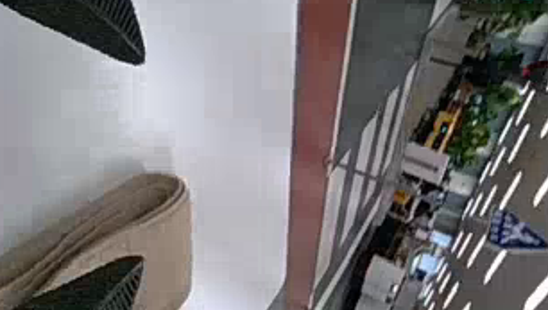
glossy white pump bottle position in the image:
Not in this picture
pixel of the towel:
(x=163, y=257)
